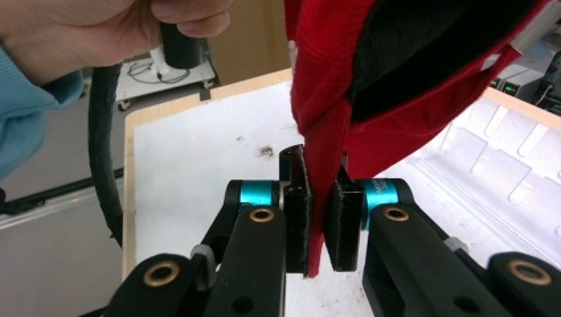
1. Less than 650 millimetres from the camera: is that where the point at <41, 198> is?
nope
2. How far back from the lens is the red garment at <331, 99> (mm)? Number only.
74
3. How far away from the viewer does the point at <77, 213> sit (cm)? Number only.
125.7
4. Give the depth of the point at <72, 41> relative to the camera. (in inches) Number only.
6.3
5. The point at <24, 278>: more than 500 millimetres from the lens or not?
yep
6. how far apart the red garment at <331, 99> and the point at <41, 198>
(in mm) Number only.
1686
